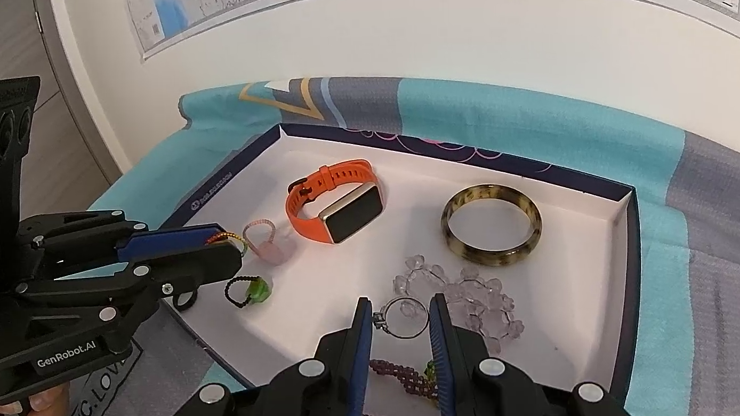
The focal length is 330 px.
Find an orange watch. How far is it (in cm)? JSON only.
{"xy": [344, 217], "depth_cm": 19.7}
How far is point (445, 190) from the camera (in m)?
0.222
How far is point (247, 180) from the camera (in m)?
0.261
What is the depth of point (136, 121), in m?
0.700
